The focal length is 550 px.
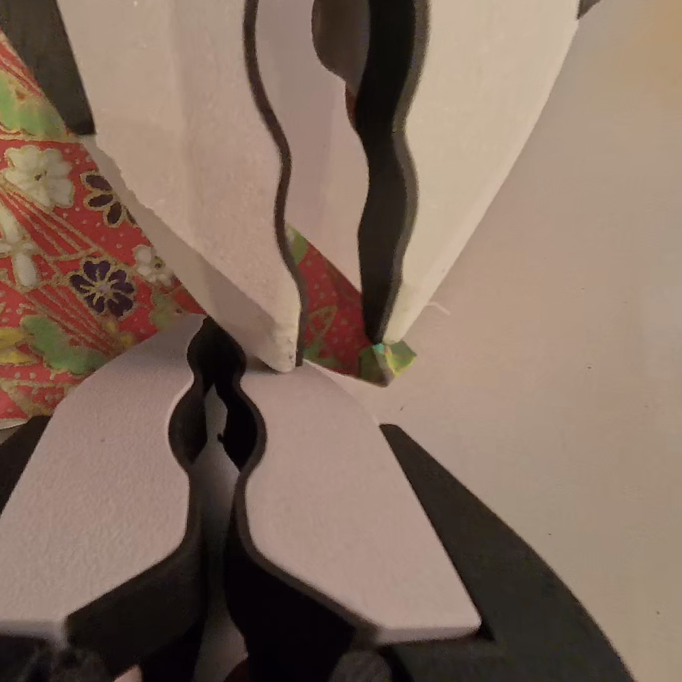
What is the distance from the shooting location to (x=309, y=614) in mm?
66

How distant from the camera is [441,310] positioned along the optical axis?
0.594 feet

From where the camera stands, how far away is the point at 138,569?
0.206 feet

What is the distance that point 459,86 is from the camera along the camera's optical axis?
3.23 inches

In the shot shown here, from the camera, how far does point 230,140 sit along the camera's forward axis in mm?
74

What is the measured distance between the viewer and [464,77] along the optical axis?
82 mm

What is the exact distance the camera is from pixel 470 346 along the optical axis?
18.3 cm

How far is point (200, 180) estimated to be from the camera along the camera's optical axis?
7.6 centimetres

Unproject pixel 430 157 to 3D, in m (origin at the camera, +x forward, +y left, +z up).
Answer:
(0.086, -0.012, 0.026)

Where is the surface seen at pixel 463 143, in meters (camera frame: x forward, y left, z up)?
(0.087, -0.016, 0.028)

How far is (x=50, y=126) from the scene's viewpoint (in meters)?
0.13
